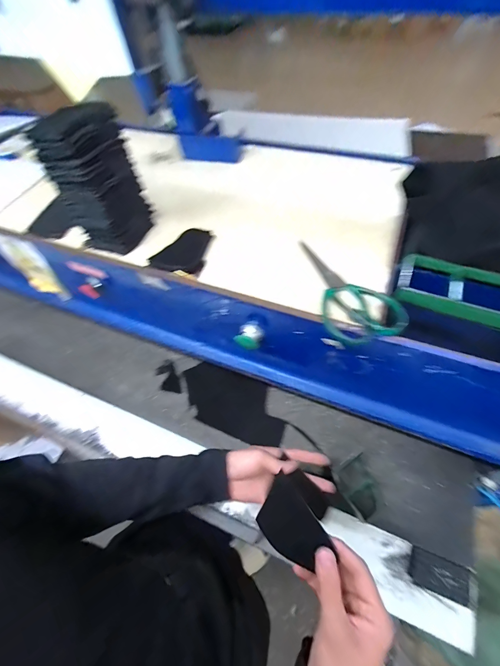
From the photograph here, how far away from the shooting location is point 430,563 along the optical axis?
1.648ft

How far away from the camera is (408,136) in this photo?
1505 millimetres

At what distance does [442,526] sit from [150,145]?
0.970 m

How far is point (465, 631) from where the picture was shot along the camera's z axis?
0.457m

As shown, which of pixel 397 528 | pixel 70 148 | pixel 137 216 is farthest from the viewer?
pixel 397 528

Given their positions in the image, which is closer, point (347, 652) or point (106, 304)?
point (347, 652)

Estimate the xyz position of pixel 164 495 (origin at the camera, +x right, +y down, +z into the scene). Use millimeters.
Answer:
(-121, 229, 400)

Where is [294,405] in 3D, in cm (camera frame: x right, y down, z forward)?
(10.1, 16.4, 64.5)

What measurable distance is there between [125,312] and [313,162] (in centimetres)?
51.9

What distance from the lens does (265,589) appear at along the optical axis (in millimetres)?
1092

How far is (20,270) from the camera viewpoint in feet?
2.018

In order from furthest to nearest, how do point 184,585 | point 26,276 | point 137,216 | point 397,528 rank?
1. point 26,276
2. point 397,528
3. point 137,216
4. point 184,585

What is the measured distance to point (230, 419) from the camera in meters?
0.652

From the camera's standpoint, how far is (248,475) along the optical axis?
41.1 cm

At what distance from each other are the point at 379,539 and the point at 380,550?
0.018 meters

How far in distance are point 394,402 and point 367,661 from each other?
13.26 inches

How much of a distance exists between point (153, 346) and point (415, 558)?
2.284 feet

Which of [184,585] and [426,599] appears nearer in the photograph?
[184,585]

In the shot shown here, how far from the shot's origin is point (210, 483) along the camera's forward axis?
1.374 feet

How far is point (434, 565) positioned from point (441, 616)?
2.69 inches

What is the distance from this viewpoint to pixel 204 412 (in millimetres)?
658

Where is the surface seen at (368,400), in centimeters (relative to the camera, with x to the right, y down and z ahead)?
(21.1, 12.2, 51.0)

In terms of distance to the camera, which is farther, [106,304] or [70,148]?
[106,304]
